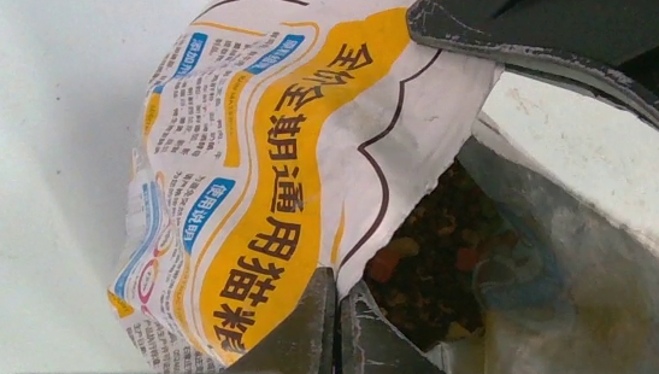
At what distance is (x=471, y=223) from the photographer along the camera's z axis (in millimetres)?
299

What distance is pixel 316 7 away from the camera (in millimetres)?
225

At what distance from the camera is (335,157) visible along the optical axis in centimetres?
15.4

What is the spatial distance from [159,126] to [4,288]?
27.3 centimetres

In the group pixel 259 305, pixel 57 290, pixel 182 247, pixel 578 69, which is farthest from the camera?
pixel 57 290

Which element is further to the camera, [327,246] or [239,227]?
[239,227]

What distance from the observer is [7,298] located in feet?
1.325

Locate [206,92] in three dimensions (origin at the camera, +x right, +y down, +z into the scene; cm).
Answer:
(-5.0, -3.8, 21.5)

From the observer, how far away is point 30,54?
1.390 feet

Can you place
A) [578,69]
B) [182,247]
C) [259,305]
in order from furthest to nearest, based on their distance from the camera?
1. [182,247]
2. [259,305]
3. [578,69]

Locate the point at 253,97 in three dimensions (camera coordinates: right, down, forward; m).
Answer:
(-0.028, -0.033, 0.196)

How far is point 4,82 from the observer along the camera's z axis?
16.59 inches

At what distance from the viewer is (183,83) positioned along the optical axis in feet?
0.754

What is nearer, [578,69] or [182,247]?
[578,69]

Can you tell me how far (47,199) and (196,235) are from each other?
0.284 m

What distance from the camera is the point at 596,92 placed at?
14.4 cm

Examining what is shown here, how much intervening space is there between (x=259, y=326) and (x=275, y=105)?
7.7 centimetres

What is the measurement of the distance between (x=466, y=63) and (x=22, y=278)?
0.386 meters

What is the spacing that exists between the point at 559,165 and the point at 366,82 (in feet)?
0.974

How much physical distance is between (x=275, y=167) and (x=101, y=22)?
33.0 cm

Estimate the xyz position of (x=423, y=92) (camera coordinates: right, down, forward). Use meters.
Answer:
(0.030, -0.030, 0.164)

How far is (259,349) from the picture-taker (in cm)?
8.8

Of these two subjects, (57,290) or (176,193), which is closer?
(176,193)
